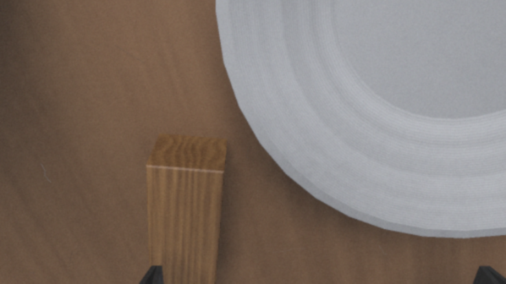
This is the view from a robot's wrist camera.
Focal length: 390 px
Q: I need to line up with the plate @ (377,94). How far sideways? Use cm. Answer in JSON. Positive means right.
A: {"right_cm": 2}
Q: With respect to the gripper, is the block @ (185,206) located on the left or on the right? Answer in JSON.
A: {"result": "left"}
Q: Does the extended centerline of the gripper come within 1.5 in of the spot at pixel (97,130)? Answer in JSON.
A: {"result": false}
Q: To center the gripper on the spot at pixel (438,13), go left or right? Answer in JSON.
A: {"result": "right"}
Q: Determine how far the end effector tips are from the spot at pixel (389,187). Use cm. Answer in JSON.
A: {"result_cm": 4}
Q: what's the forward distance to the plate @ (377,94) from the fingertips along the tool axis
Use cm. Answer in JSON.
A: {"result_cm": 3}
